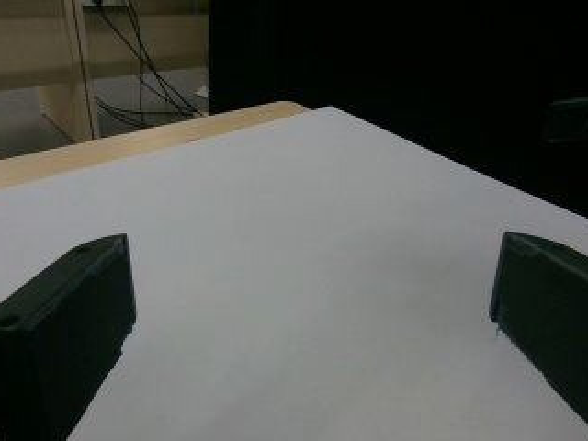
Input: Estimate the camera's range to the surface at (125, 311). No need to be exact.
Output: 9 centimetres
Input: Estimate the camera's range to the surface at (232, 324). No need to be exact.
Output: 28 centimetres
Input: Estimate the camera's range to the surface at (418, 333). No need to be exact.
Output: 30 centimetres
Input: Estimate the camera's range to the surface at (212, 190). No need to be exact.
Output: 42 centimetres
